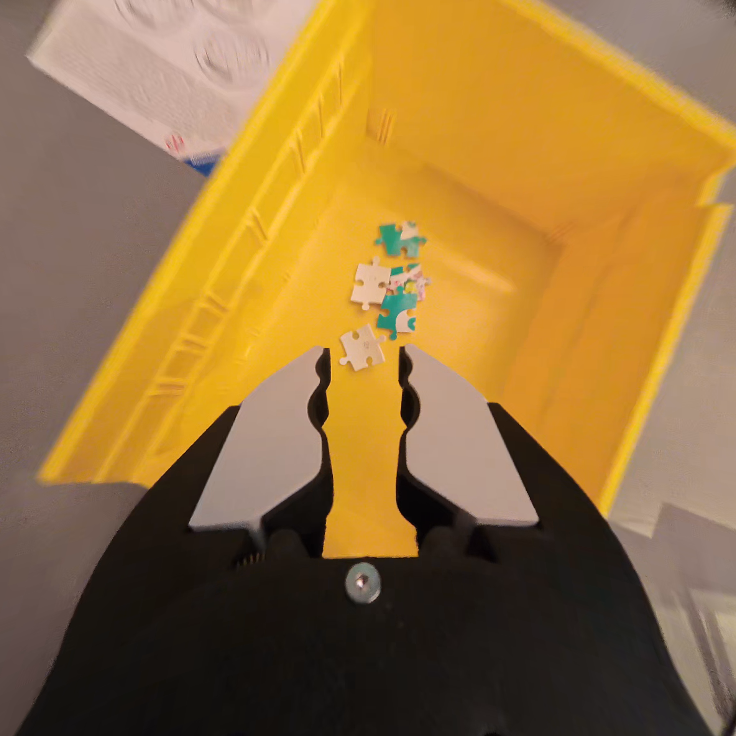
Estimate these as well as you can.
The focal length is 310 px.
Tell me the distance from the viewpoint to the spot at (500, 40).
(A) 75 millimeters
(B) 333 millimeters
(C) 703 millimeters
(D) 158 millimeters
(D)

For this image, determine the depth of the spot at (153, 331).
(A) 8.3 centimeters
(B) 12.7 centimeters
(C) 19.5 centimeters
(B)

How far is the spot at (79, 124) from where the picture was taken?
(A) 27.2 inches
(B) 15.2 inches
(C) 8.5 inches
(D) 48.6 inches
(C)

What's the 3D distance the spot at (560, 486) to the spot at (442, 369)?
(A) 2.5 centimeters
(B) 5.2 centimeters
(B)

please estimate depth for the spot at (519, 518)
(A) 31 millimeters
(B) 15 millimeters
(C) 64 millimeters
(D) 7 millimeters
(C)

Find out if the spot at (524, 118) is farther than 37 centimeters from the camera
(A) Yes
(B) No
(B)

